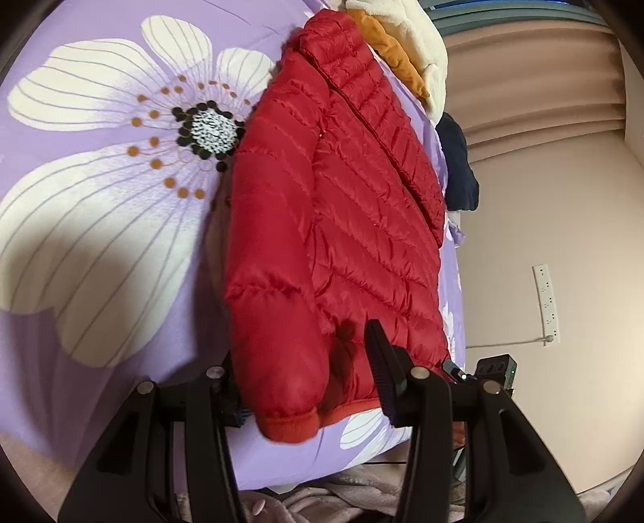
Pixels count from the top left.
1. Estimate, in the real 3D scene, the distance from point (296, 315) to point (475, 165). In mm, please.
1901
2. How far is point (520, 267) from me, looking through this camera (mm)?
1020
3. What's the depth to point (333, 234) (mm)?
165
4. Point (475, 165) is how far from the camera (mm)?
1447
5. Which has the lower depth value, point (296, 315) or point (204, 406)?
point (204, 406)
